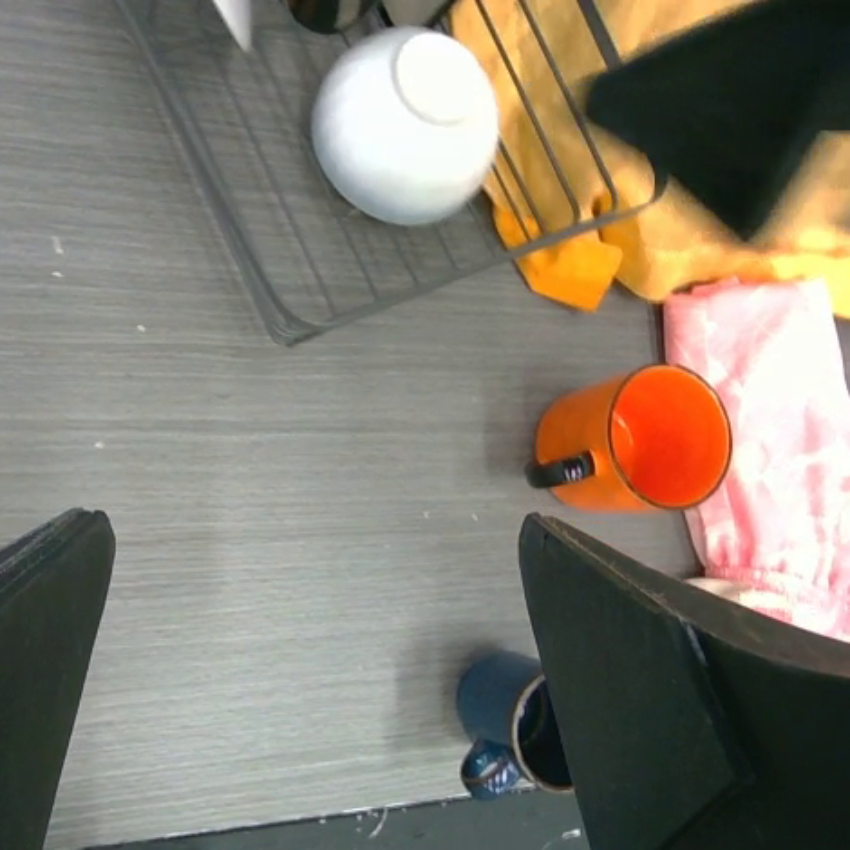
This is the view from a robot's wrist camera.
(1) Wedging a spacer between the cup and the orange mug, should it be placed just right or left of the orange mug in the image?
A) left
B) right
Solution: A) left
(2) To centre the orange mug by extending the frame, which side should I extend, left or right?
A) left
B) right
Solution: B) right
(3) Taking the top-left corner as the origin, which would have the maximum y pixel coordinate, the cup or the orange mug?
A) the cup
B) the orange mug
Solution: A) the cup
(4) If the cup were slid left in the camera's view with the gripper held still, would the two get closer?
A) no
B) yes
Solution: B) yes
